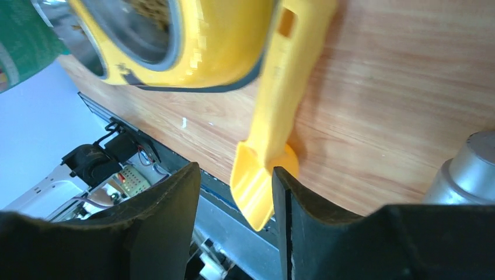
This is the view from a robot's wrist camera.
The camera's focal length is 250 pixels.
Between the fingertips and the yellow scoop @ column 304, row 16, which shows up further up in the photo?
the yellow scoop @ column 304, row 16
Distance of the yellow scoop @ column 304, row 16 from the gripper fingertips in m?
0.089
